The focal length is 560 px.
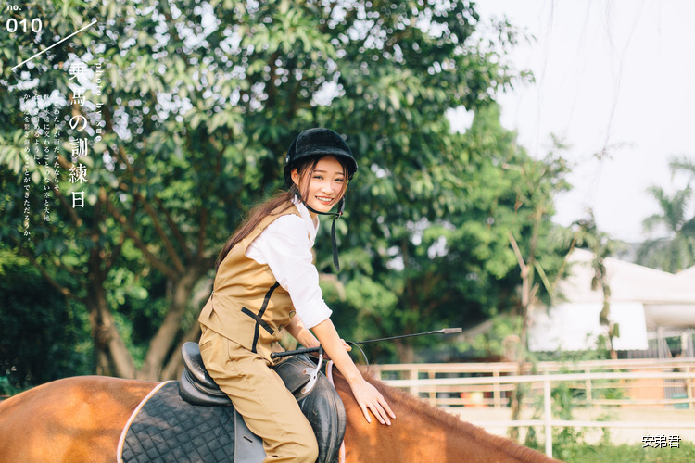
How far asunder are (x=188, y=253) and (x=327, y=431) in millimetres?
6489

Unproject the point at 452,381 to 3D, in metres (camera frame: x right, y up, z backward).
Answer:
(1.16, -1.65, -6.13)

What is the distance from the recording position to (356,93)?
6.41 metres

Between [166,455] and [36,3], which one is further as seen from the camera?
[36,3]

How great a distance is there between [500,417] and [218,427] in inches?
359

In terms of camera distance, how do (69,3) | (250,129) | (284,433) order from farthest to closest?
1. (250,129)
2. (69,3)
3. (284,433)

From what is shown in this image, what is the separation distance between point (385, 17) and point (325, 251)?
126 inches

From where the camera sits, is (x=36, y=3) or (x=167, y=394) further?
(x=36, y=3)

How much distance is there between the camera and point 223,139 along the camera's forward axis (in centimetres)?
685

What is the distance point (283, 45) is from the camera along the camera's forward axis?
5852mm

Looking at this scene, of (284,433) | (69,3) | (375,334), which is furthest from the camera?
(375,334)

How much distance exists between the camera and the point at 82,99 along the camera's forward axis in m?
6.10

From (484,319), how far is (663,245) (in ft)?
36.8

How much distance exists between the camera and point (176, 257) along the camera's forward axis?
822 cm

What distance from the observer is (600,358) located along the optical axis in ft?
25.2

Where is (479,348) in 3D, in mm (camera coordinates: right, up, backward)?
(4612, -4094, -19438)

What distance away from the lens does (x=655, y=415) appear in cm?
832

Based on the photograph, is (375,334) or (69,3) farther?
(375,334)

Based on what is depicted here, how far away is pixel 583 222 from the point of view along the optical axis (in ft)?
19.9

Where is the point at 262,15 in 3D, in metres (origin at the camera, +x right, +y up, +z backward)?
(-0.95, 2.44, -6.27)

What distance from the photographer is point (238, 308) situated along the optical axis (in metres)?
2.31

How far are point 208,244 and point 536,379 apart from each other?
542cm

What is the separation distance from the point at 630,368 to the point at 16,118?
9974 millimetres
